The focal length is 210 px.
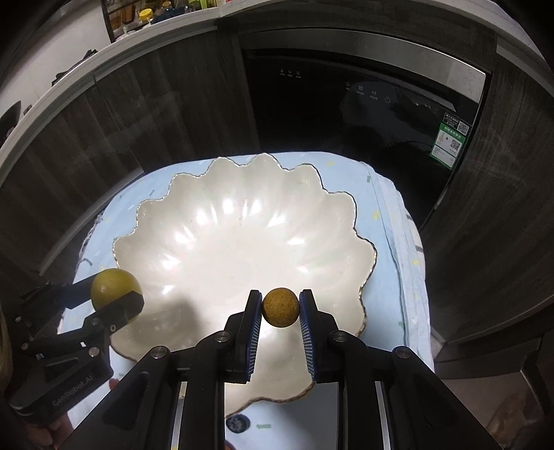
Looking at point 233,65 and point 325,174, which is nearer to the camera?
point 325,174

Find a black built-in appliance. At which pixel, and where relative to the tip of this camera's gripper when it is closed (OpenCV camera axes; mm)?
(363, 104), offset (149, -278, 178)

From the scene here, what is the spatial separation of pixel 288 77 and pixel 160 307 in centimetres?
51.7

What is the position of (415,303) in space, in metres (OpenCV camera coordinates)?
(0.147, 0.070, 0.191)

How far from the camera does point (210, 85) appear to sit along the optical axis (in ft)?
1.598

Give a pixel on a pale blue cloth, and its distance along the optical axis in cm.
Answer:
(388, 215), 25.5 cm

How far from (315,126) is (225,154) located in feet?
1.232

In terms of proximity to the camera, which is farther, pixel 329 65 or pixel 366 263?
pixel 329 65

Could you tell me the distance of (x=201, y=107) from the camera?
0.522 metres

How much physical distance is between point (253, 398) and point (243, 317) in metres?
0.089

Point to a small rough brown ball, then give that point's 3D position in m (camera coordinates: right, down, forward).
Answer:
(279, 307), at (0.000, 0.035, 0.105)

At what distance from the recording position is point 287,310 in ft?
0.343

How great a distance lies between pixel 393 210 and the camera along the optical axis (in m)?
0.257

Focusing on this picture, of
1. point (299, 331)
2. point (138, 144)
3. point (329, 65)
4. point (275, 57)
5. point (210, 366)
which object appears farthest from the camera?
point (138, 144)

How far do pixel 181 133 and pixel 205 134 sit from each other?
8.5 centimetres

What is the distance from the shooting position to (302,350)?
168 mm

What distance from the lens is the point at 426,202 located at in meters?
0.324

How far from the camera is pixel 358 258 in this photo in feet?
0.575

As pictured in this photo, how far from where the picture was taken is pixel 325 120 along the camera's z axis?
1.349 ft

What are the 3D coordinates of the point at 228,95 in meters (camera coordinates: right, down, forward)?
(-0.162, -0.453, 0.547)

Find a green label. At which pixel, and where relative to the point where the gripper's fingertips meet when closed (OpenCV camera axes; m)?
[450, 139], offset (0.250, -0.183, 0.082)

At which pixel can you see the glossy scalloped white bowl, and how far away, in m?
(243,221), 0.277 m
